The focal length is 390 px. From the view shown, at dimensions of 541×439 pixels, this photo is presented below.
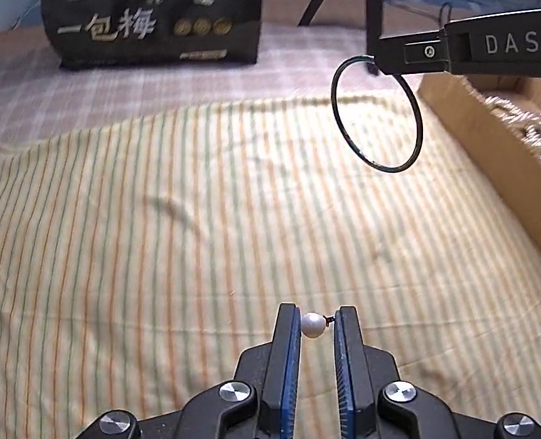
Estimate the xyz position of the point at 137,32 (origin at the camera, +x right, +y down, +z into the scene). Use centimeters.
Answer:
(-13.8, -18.7, 34.2)

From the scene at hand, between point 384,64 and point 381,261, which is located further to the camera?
point 381,261

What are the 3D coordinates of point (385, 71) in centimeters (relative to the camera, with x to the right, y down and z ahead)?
(5.2, -6.9, 16.5)

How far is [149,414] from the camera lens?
18.3 centimetres

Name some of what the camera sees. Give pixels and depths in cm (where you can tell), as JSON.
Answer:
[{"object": "thin dark bangle", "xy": [376, 113]}, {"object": "small white pearl bead", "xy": [311, 325], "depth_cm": 14.5}, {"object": "striped cloth", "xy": [62, 263], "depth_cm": 23.1}]

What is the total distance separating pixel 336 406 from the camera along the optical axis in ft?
0.625

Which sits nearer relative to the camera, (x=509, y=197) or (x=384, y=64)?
(x=384, y=64)

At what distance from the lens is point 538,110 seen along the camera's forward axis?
362 mm

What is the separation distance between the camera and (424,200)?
0.909 feet

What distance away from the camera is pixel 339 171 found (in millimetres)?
291

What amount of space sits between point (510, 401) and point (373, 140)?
0.230 metres

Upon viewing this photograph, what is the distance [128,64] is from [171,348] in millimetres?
304

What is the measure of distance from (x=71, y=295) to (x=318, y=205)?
0.585ft

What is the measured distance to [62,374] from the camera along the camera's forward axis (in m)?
0.190

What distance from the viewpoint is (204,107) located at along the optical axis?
32.2 cm

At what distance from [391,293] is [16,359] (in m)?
0.241

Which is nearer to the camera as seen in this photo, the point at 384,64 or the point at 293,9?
the point at 384,64

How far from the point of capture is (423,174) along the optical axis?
295 millimetres
